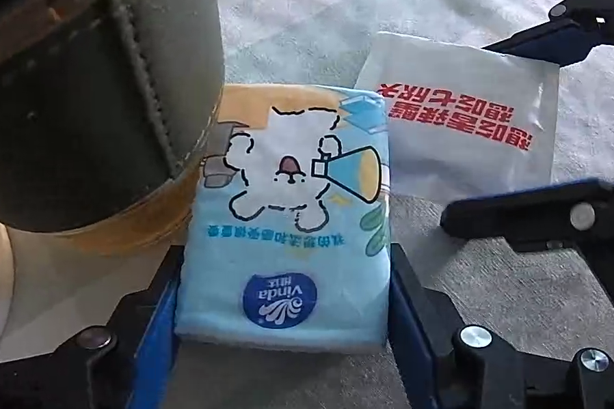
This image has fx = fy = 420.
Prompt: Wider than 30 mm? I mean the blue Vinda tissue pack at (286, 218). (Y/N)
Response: Y

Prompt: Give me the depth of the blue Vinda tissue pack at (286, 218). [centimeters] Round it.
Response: 10 cm

